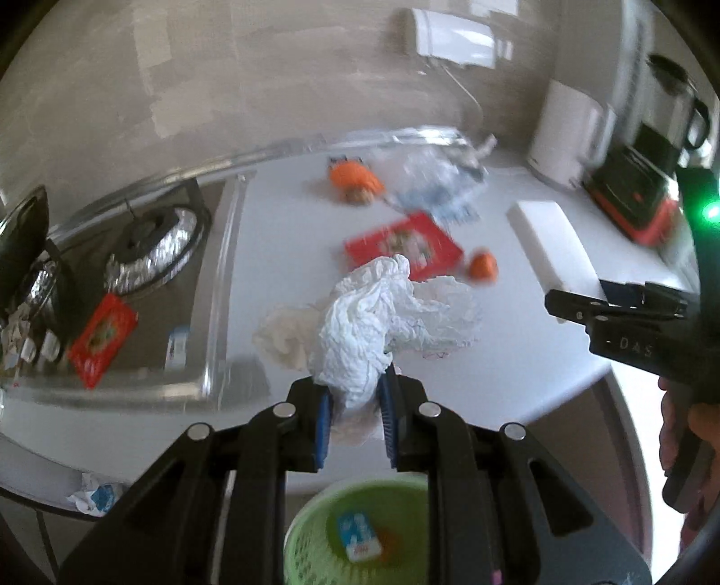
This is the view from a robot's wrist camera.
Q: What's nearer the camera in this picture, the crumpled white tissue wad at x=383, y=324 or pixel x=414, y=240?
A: The crumpled white tissue wad at x=383, y=324
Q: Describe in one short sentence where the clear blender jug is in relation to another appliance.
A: The clear blender jug is next to the white kettle.
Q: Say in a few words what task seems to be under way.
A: Clearing rubbish off a kitchen counter
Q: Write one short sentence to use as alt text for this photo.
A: A black gripper holds crumpled white material over a cluttered kitchen counter, with a green basket below.
